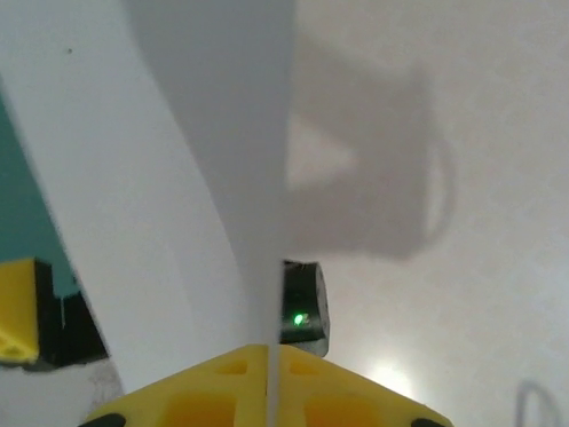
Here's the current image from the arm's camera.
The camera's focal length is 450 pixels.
From where the picture was taken, the spot at (426, 313) is about 68 cm away.
The segment joining the spot at (426, 313) and the spot at (425, 178) has a length of 20 cm.
A straight line from the spot at (568, 169) to the spot at (380, 213) would be 26 cm long.
The spot at (380, 213) is at a depth of 66 cm.
